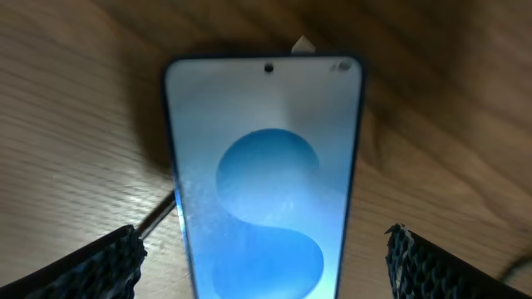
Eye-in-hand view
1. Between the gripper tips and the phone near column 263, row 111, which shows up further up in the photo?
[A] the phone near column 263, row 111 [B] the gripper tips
A
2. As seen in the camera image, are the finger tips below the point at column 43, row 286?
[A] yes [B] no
B
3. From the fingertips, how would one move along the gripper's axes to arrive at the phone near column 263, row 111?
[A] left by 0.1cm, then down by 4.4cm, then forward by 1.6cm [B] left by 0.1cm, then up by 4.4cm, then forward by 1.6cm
B
